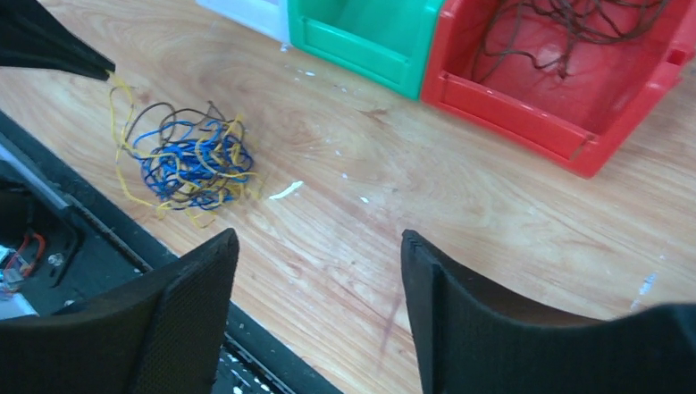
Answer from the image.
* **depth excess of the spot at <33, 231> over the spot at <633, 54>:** 0.168 meters
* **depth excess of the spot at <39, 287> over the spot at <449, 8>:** 0.199 meters
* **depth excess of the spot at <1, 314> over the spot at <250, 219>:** 0.101 meters
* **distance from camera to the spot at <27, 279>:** 0.430 meters
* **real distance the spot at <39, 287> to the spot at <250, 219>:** 0.284 meters
